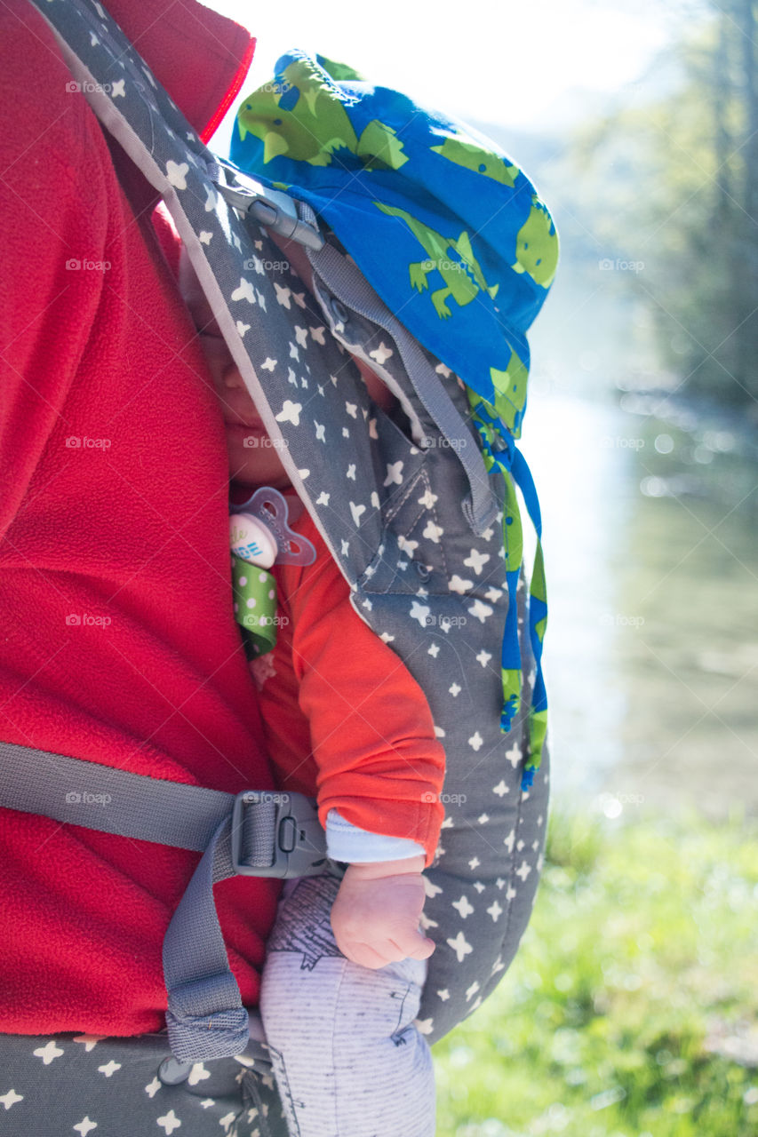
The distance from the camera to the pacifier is 74.0 cm.
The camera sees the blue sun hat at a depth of 73.6 cm.
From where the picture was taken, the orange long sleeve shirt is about 72.0 cm away.
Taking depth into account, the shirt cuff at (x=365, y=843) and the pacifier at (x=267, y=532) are 18.8 cm apart.
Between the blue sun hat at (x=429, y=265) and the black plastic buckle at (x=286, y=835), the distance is 34.0 cm.
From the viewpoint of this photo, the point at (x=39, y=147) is 56.3 cm away.
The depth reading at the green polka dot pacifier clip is 73.8 cm.
